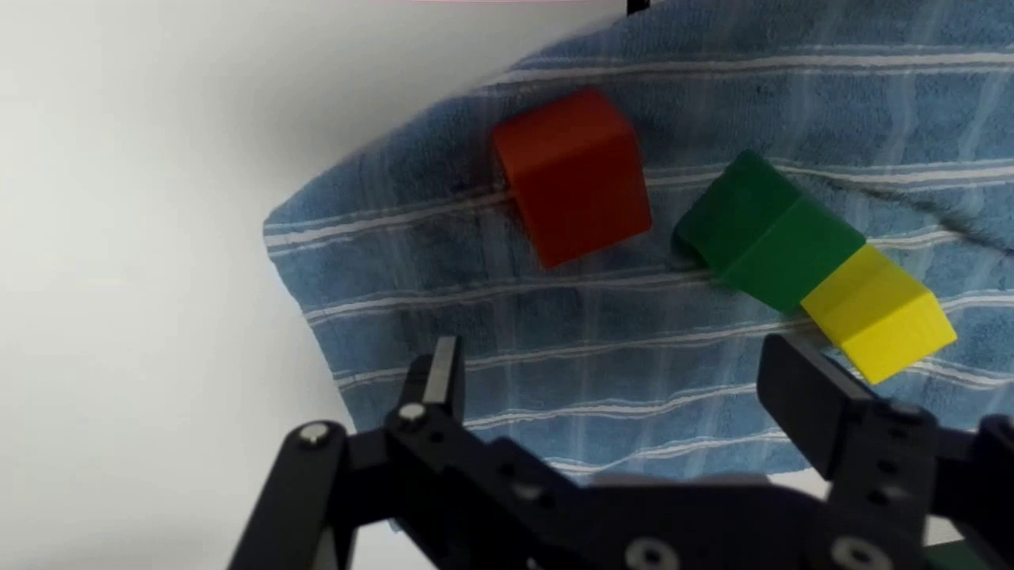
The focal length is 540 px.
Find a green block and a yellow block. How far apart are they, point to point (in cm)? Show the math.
Green block: pixel (771, 229), depth ≈ 23.8 cm
Yellow block: pixel (878, 312), depth ≈ 28.7 cm
Difference in the image plane ≈ 9.0 cm
Depth difference = 28.7 - 23.8 = 4.9 cm
Total distance = √(difference in the image plane² + depth difference²) = √(9.0² + 4.9²) = 10.2 cm
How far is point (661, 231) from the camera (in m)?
0.291
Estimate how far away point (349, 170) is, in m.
0.244
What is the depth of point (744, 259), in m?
0.246
